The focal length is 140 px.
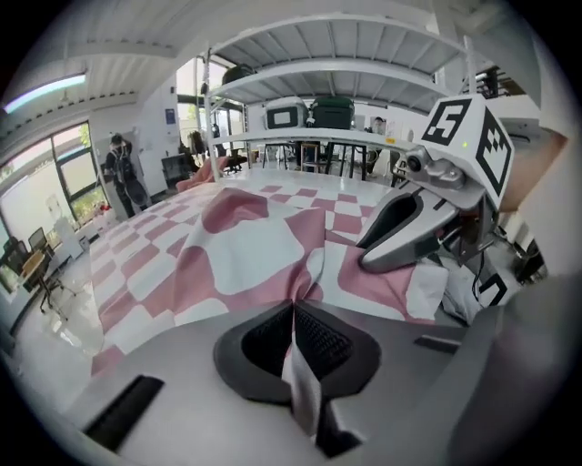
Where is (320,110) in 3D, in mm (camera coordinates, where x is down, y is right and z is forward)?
(-782, 188, 674)

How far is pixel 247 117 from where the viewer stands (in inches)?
46.66

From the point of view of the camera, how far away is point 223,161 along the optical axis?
1550 millimetres

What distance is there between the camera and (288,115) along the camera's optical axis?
28.90 inches

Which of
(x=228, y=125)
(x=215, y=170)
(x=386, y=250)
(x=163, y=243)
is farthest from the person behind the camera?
(x=228, y=125)

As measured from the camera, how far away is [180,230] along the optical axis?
0.877ft

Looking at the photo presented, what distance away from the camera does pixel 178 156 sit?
8.892ft

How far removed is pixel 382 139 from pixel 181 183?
2.230 meters

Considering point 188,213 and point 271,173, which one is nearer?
point 188,213

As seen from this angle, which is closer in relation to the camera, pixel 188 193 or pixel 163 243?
pixel 163 243

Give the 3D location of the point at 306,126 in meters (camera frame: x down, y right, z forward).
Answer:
(-0.727, 0.110, 0.775)

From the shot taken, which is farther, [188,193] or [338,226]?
[188,193]

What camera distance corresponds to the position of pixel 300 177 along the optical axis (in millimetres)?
1251

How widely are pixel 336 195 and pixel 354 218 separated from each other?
16.7cm

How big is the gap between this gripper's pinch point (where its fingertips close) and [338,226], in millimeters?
223

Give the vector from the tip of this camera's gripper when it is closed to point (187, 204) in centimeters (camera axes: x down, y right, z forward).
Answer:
(-16.1, -35.7, 29.0)

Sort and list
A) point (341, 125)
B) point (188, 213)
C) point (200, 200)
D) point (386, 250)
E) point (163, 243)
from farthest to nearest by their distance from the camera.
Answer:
point (341, 125)
point (200, 200)
point (188, 213)
point (163, 243)
point (386, 250)

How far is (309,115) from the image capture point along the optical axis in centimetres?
72.4

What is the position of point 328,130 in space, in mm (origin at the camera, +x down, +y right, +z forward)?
(-611, 222, 670)

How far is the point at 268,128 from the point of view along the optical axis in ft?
2.696

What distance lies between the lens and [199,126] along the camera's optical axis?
309.2 cm

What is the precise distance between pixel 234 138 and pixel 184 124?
3.924 metres

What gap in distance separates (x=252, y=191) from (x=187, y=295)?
42.7cm

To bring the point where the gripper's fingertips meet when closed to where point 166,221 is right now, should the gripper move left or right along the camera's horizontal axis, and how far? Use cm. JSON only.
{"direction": "left", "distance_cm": 34.6}

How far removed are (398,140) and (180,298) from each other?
3.351 feet

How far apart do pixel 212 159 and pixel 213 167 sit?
6.6cm
